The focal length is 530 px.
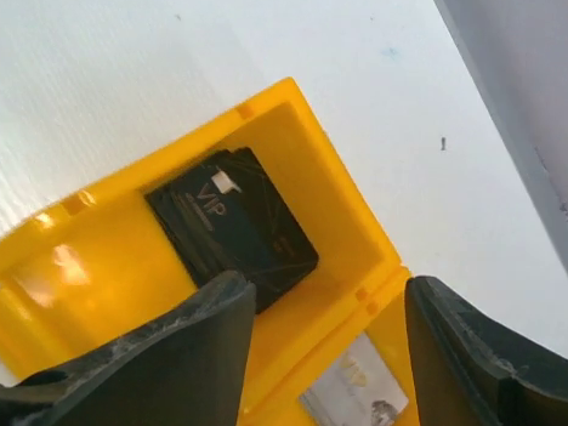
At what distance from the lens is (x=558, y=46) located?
41.4cm

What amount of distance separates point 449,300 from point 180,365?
0.060 m

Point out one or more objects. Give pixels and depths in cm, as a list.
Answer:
- silvery card (355,398): 32.7 cm

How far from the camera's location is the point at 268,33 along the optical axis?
1.165 feet

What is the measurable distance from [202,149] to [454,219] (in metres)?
0.249

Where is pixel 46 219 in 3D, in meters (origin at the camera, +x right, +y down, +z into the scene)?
(-0.090, 0.002, 0.209)

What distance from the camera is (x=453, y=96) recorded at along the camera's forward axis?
43.2 centimetres

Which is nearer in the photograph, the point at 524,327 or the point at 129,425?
the point at 129,425

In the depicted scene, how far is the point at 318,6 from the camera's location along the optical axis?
0.378m

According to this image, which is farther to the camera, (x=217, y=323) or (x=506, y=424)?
(x=217, y=323)

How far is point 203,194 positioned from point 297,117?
0.240 ft

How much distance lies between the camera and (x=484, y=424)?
0.245 ft

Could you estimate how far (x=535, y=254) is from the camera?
1.501 feet

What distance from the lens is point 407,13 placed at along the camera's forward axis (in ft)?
1.372

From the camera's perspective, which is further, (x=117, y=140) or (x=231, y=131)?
(x=117, y=140)

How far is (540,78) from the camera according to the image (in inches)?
17.36

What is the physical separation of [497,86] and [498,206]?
0.369 feet

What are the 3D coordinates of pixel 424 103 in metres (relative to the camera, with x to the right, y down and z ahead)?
(0.114, -0.088, 0.415)
